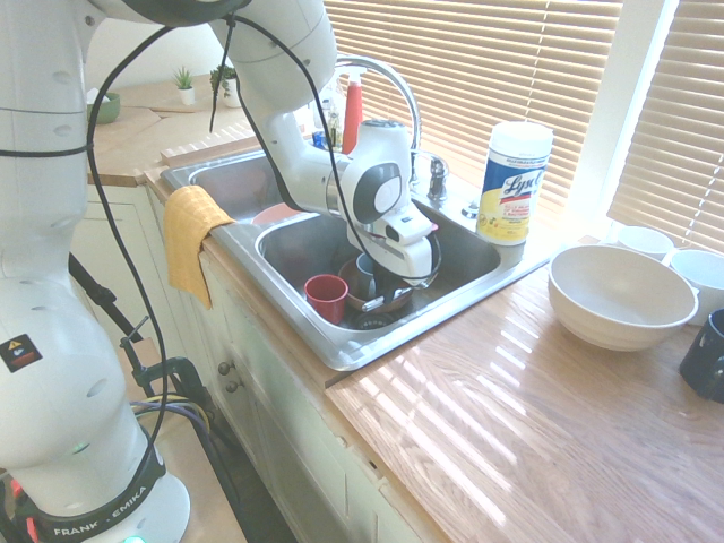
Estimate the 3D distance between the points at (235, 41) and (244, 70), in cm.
4.0
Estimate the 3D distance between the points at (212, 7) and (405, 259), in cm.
49.7
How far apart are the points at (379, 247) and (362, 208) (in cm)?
17.8
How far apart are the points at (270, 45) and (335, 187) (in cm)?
23.4
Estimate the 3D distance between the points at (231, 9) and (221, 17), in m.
0.009
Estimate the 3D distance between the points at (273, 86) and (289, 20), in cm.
7.0
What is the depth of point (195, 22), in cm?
29.7
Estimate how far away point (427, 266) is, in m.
0.734
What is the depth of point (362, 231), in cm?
81.8
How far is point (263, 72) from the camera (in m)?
0.437
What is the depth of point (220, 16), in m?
0.304
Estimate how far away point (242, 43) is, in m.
0.408
